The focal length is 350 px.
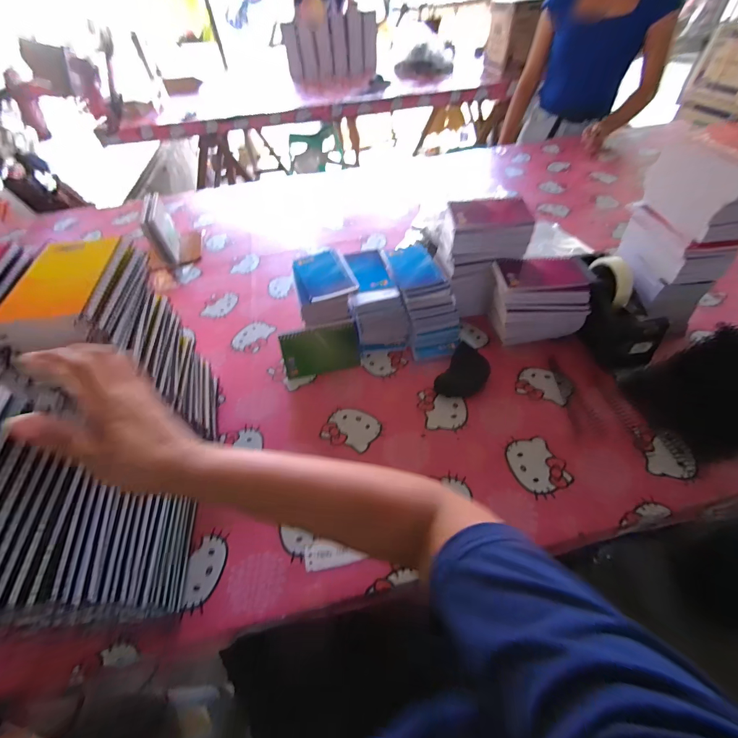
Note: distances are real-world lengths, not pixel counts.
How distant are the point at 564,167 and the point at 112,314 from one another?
4.243 ft

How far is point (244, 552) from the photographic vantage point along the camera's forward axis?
17.04 inches

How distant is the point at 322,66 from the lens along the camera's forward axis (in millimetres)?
2208

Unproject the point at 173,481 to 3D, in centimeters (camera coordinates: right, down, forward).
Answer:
(-14.4, 8.3, 25.6)

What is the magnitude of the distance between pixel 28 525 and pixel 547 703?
338 mm

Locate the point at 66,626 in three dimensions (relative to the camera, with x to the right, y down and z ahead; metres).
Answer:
(-0.225, 0.191, 0.257)

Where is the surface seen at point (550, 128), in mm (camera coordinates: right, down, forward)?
(691, -917, 1320)

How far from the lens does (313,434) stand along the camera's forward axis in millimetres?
532

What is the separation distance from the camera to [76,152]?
66.90 inches

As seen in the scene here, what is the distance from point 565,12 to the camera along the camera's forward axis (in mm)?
1162

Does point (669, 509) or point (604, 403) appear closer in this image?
point (669, 509)

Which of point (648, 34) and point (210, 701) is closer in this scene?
point (210, 701)

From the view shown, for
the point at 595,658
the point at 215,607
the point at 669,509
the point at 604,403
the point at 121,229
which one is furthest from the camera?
the point at 121,229

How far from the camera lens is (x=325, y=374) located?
60.8 cm

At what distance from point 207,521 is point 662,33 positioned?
1771mm

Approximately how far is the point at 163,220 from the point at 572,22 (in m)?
1.459

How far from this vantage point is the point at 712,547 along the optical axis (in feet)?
3.284

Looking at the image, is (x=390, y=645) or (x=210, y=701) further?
(x=210, y=701)

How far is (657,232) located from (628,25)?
3.558 feet

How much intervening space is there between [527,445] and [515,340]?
0.193m

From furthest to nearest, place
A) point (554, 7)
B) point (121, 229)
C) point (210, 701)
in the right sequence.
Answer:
point (554, 7)
point (121, 229)
point (210, 701)

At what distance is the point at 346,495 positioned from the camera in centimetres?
32.0

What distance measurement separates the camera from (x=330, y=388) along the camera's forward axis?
0.588m
